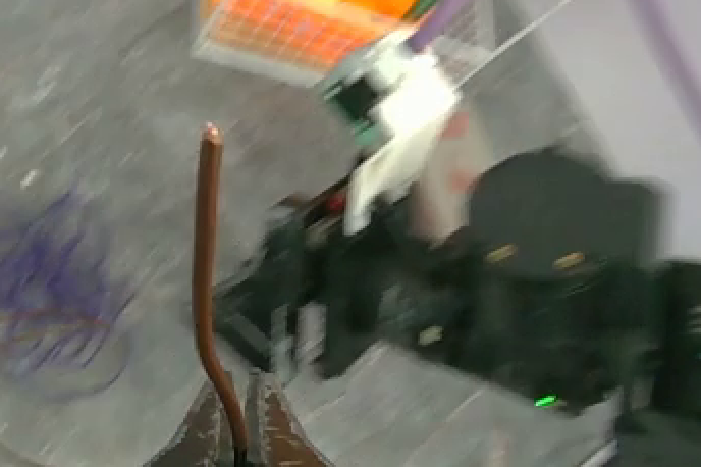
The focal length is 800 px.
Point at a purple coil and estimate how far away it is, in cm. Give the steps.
Location: (51, 333)
Edges: (41, 208), (66, 398)
Span in pixels = sqrt((66 - 41)^2 + (398 - 208)^2) = 192 px
Physical span: about 11.8 cm
Distance from the camera = focal length * physical span / span in pixels = 800 * 11.8 / 192 = 49.2 cm
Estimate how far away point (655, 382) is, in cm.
31.0
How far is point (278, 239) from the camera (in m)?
0.35
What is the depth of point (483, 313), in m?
0.31
